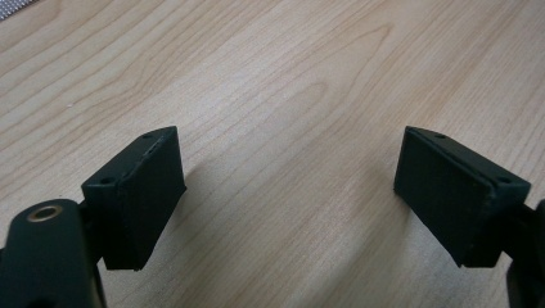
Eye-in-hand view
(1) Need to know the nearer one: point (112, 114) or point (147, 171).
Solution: Looks like point (147, 171).
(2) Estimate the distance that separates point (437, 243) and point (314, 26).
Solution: Straight line: 4.2 in.
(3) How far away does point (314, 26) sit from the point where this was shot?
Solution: Approximately 5.3 in.
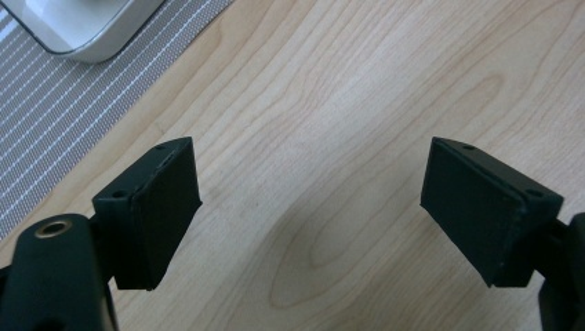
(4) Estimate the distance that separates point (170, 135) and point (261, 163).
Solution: Straight line: 2.1 in.
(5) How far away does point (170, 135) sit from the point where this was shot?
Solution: Approximately 6.0 in.
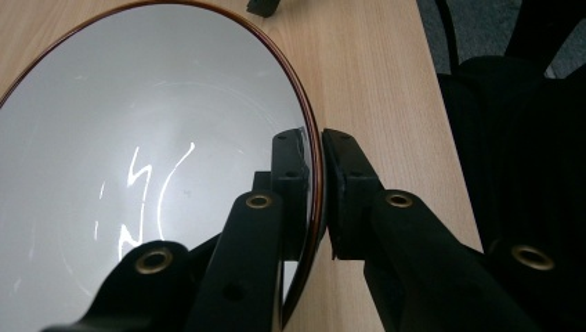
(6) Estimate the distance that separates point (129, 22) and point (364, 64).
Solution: Straight line: 6.2 in.
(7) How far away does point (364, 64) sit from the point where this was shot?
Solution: Approximately 8.9 in.
